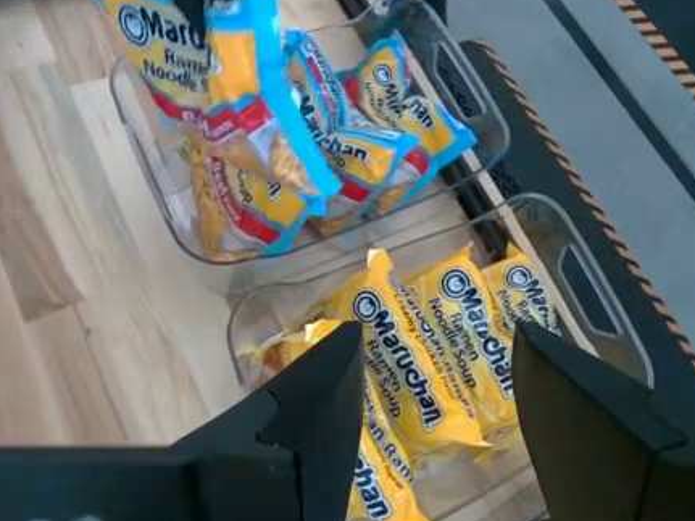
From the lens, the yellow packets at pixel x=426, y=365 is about 12.7 in away.
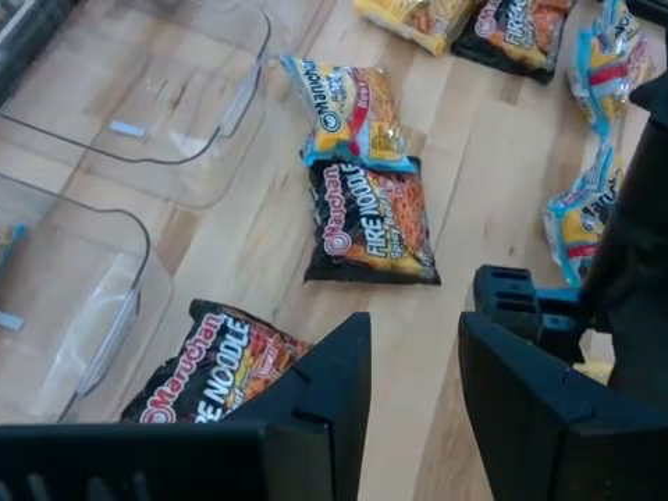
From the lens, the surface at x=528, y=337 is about 9.9 in away.
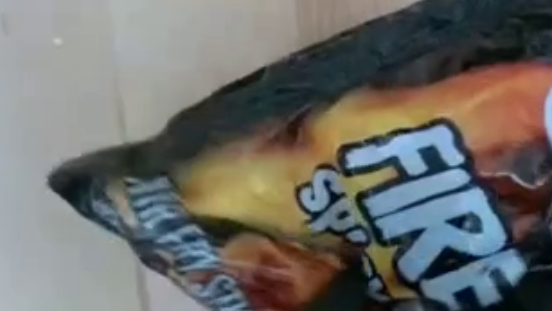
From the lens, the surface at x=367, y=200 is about 3.7 in away.
